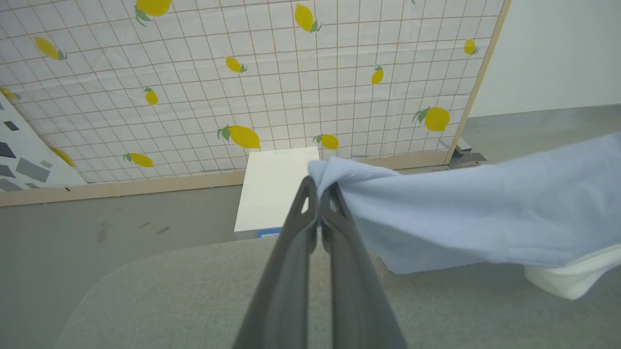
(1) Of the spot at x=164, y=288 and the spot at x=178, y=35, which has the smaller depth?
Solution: spot at x=164, y=288
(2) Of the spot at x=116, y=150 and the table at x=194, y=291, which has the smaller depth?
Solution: table at x=194, y=291
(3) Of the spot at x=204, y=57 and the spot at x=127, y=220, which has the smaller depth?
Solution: spot at x=204, y=57
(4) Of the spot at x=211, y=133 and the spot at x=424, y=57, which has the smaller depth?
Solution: spot at x=424, y=57
